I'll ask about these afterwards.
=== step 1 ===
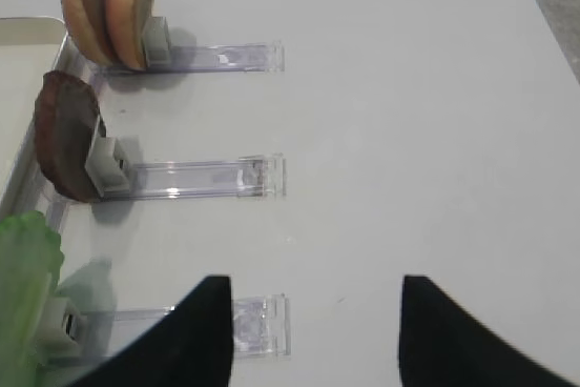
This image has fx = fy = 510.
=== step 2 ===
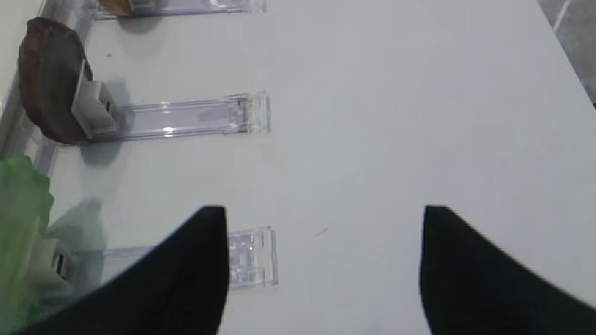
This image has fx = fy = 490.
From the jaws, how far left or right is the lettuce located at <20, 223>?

Left: 0.173 metres.

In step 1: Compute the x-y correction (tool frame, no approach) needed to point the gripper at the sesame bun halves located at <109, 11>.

Left: 0.164 metres / up: 0.058 metres.

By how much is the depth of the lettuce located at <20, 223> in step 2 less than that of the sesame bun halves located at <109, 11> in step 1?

0.131 metres.

